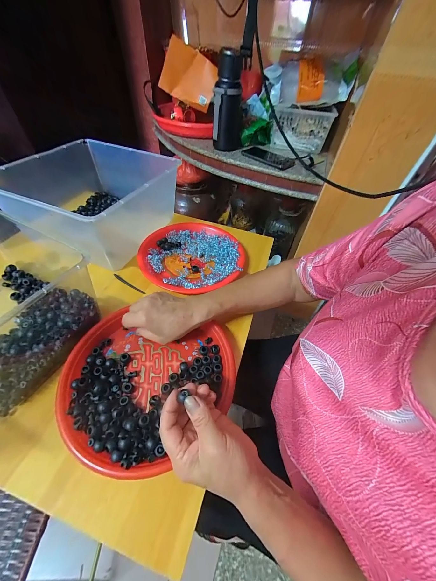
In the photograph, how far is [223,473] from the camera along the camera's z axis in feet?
0.67

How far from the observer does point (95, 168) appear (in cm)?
59.8

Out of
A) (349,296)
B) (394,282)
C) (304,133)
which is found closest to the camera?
(394,282)

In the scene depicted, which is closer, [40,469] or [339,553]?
[339,553]

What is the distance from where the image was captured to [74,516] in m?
0.23

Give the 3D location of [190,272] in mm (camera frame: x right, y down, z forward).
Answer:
(-60, -39, 476)

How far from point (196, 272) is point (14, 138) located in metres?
0.75

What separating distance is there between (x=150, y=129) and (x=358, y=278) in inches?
50.59

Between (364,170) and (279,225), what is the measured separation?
531 millimetres

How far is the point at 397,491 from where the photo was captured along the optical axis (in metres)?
0.15

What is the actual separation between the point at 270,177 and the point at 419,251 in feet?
1.93

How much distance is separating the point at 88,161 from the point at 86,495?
0.71 m

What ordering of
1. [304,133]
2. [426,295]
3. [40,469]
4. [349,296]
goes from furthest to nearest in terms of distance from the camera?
1. [304,133]
2. [40,469]
3. [349,296]
4. [426,295]

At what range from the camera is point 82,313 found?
338 mm

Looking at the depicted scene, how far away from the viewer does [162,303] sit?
1.069 ft

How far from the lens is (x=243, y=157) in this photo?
726 millimetres

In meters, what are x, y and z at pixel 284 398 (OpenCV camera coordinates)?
(0.094, 0.153, 0.309)

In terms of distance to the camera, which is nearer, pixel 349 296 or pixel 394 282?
pixel 394 282

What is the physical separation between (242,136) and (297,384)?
0.84m

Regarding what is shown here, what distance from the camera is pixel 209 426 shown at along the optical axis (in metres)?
0.22

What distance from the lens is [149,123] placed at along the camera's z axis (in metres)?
1.06

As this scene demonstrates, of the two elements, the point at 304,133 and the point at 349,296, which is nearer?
the point at 349,296

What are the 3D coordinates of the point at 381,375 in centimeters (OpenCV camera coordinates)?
(13.7, 7.1, 18.2)
